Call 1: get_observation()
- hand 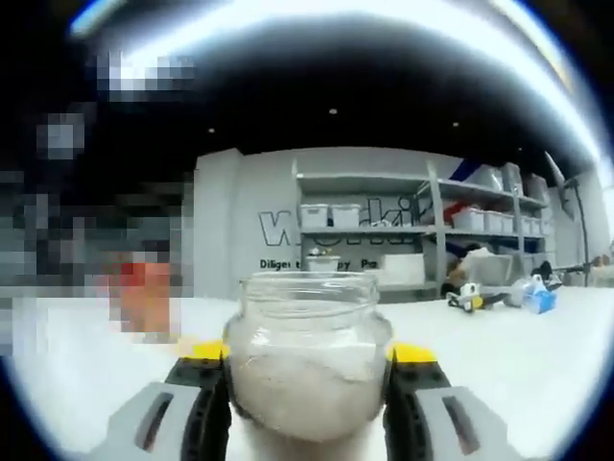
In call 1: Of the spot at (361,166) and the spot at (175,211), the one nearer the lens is the spot at (361,166).
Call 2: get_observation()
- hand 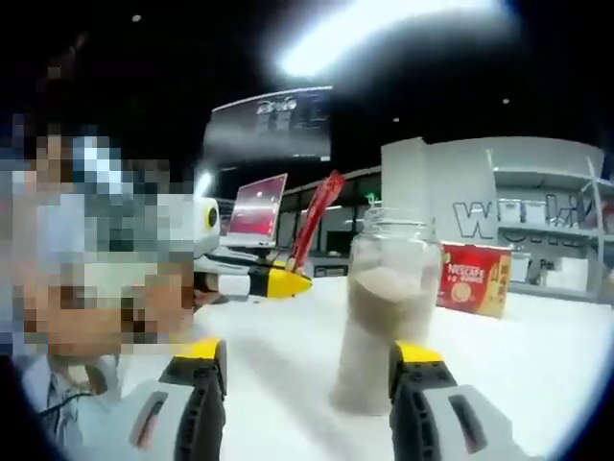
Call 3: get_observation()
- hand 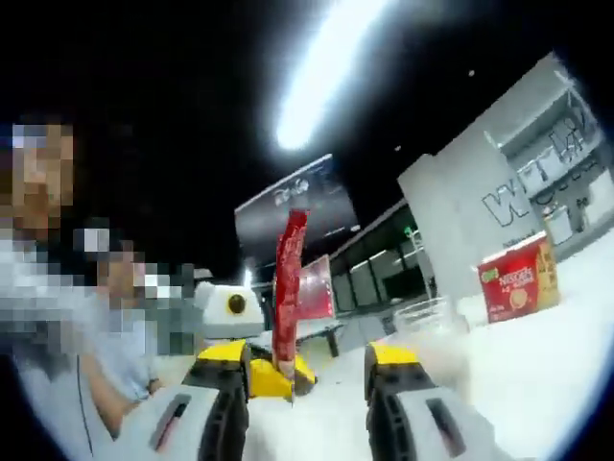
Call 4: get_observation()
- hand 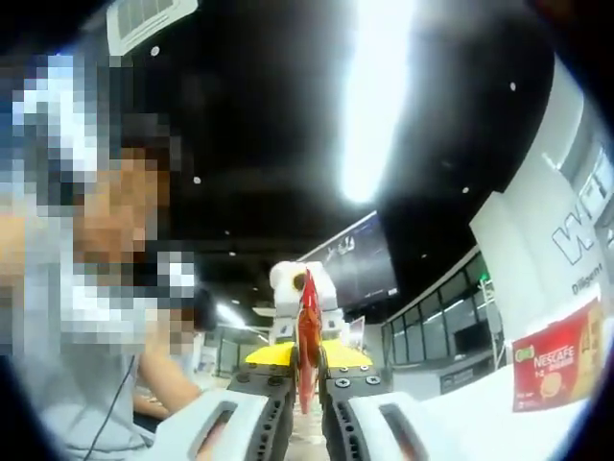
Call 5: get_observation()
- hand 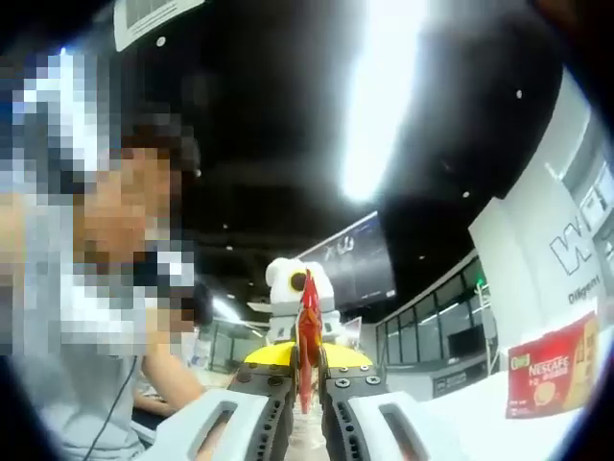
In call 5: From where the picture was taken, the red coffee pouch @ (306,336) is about 0.3 feet away.
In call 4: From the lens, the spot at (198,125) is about 4.7 feet away.
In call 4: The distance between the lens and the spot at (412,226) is 8.3 feet.
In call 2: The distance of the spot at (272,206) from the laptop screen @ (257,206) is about 0.3 feet.
